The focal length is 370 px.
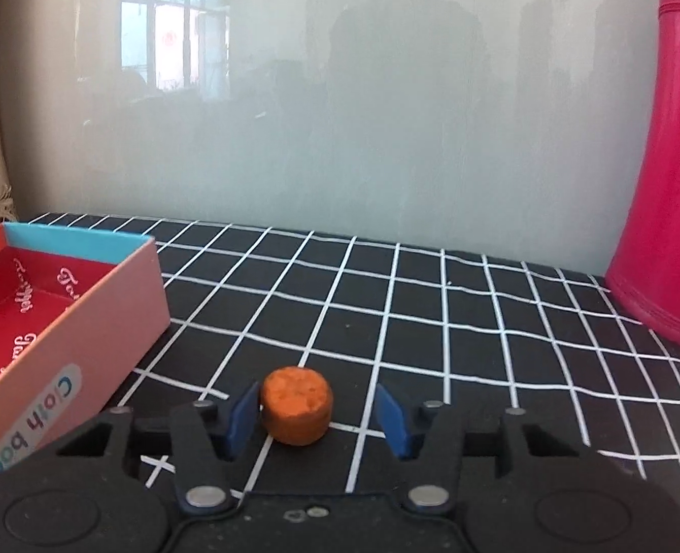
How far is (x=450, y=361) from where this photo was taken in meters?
0.204

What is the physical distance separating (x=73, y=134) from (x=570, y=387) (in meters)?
0.574

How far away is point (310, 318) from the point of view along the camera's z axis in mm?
232

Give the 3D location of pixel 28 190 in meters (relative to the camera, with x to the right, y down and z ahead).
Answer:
(-0.478, -0.144, 0.429)

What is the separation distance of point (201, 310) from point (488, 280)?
21.6 centimetres

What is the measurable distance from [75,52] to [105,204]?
214 mm

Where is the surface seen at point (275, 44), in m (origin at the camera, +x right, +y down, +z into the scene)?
(-0.057, -0.219, 0.304)

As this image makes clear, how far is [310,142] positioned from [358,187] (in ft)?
0.204

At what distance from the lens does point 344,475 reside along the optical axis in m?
0.140

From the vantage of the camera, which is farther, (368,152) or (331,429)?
(368,152)

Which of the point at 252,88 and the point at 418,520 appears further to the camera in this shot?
the point at 252,88

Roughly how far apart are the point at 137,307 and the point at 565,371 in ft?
0.813

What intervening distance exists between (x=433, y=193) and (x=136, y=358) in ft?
0.934

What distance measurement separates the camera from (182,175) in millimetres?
383

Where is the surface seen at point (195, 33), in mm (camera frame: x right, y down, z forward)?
(-142, -250, 306)

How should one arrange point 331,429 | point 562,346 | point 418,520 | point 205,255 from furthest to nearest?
point 205,255
point 562,346
point 331,429
point 418,520

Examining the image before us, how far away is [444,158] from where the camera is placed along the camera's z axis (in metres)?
0.328

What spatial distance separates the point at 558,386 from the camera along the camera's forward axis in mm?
186

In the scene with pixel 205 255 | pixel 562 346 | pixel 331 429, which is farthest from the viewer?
pixel 205 255

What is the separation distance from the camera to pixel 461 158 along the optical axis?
1.065 ft

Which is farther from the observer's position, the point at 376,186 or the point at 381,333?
the point at 376,186

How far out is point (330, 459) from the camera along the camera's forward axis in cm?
14.6

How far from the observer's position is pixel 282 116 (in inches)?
13.28
